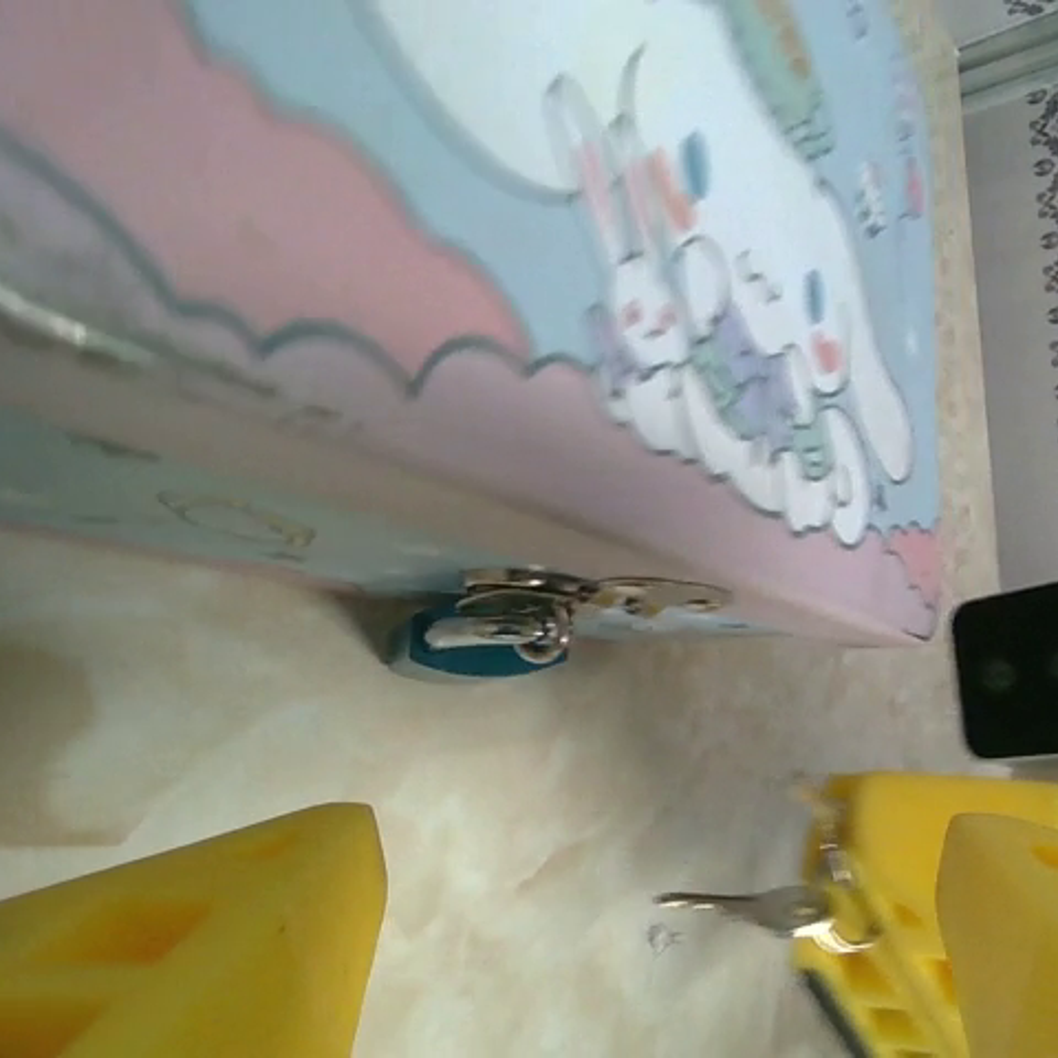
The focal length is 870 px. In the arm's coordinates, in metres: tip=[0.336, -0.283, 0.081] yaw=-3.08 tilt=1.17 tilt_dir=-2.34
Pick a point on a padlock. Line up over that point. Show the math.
Padlock: at (481, 638)
Where the gripper would land: (264, 814)
Gap right in the picture ~ 0.006 m
Gap up in the picture ~ 0.026 m
Picture right, in the arm's axes = (cos(yaw), sin(yaw)) = (cos(-3.08), sin(-3.08)) = (-0.998, -0.062)
Picture up, in the arm's axes = (-sin(yaw), cos(yaw)) = (0.062, -0.998)
Move = gap right * picture right + gap up * picture up = 0.006 * (-0.998, -0.062) + 0.026 * (0.062, -0.998) = (-0.004, -0.026) m
Goal = tip + move = (0.336, -0.283) + (-0.004, -0.026) = (0.332, -0.309) m
Length of the move = sqrt((-0.004)**2 + (-0.026)**2) = 0.026 m
Lined up already (within 0.02 m)? 0.026 >= 0.02, so no
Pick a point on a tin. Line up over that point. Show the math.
Tin: at (627, 265)
Where the gripper would land: (264, 814)
Gap right in the picture ~ -0.022 m (as if seen from straight overhead; perspective puts the point's pixel right of the landing spot)
Gap up in the picture ~ 0.057 m
Picture right, in the arm's axes = (cos(yaw), sin(yaw)) = (cos(-3.08), sin(-3.08)) = (-0.998, -0.062)
Picture up, in the arm's axes = (-sin(yaw), cos(yaw)) = (0.062, -0.998)
Move = gap right * picture right + gap up * picture up = -0.022 * (-0.998, -0.062) + 0.057 * (0.062, -0.998) = (0.025, -0.056) m
Goal = tip + move = (0.336, -0.283) + (0.025, -0.056) = (0.361, -0.339) m
Length of the move = sqrt(0.025**2 + (-0.056)**2) = 0.061 m
Lined up already (within 0.02 m)? 0.061 >= 0.02, so no
